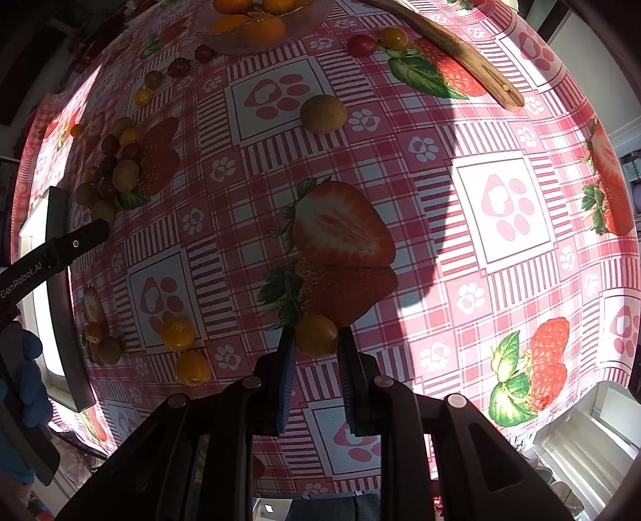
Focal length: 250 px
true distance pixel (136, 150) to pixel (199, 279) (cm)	17
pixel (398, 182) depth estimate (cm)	15
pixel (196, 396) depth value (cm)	18
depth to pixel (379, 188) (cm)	15
